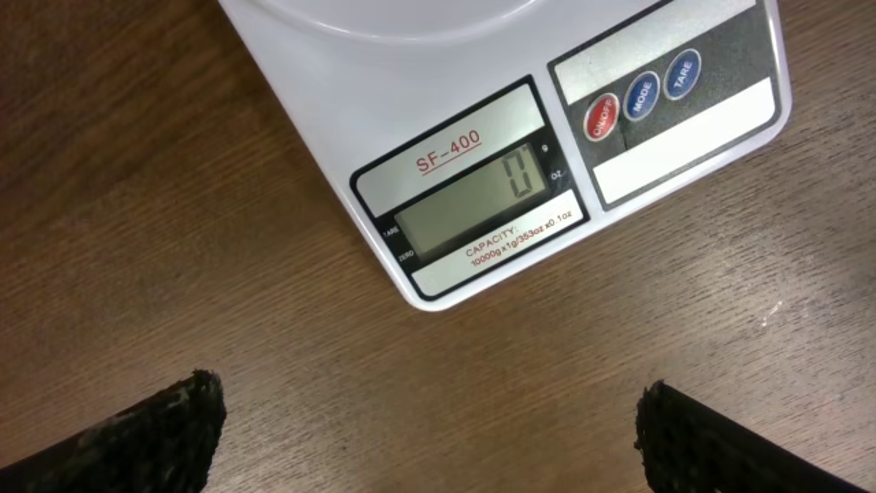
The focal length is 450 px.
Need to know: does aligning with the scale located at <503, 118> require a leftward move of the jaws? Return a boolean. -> False
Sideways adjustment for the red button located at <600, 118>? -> Right: 5.5 centimeters.
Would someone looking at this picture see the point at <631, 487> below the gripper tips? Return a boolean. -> True.
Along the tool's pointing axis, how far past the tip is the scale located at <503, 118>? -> 7.8 centimeters.
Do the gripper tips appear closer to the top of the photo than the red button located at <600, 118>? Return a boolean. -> False.
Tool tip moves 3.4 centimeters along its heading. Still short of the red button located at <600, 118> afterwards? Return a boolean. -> True
